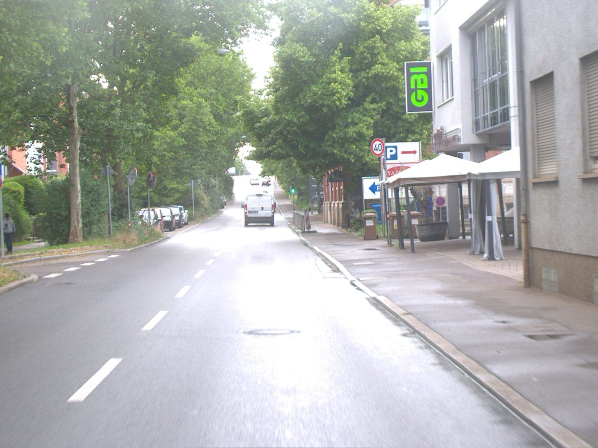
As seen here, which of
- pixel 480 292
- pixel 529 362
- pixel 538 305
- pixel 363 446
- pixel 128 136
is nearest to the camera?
pixel 363 446

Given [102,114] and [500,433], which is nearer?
[500,433]

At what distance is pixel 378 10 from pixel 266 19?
578 cm

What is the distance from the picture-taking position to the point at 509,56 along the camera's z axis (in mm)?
34754

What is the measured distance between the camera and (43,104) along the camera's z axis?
4462 cm

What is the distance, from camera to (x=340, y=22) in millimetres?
63539

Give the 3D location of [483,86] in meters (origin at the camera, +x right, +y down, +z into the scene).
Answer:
(5.64, -4.16, 39.16)

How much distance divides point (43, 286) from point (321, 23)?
39.5 meters

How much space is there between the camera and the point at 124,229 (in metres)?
47.8

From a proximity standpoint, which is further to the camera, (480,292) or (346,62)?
(346,62)

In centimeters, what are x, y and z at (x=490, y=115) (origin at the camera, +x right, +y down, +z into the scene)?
(564, -316, 3768)

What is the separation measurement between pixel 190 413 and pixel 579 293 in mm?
10265

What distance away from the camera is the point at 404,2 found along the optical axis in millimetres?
65318

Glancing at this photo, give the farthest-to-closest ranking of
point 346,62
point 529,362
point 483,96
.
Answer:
point 346,62, point 483,96, point 529,362

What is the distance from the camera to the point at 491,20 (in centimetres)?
3706

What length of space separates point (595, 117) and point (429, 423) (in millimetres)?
9172

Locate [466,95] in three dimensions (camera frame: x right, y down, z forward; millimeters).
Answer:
(5262, -4019, 40404)

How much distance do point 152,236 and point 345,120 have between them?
43.0 feet

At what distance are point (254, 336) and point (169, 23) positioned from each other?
1566 inches

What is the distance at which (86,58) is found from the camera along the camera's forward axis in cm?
4147

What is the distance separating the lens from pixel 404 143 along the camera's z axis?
52.1 meters

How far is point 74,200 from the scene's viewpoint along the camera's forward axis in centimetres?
4622

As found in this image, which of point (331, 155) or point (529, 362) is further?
point (331, 155)
